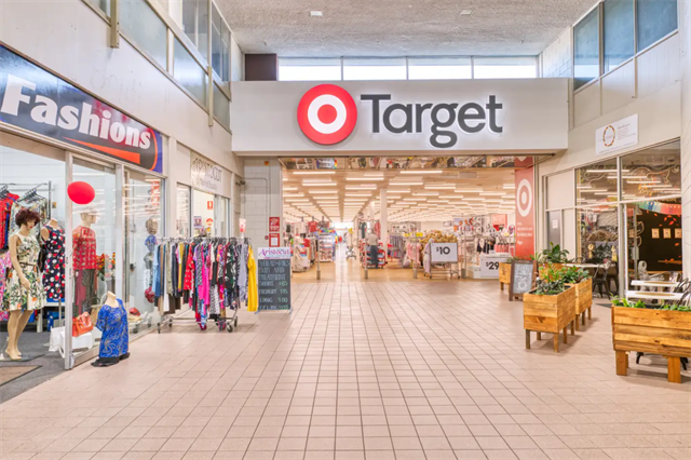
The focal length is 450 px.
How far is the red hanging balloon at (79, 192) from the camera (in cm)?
455.1
